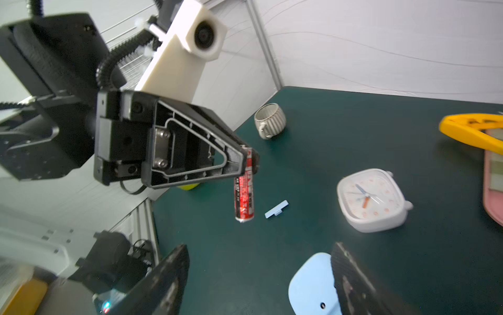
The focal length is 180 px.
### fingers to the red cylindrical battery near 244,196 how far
Something like 1.6 in.

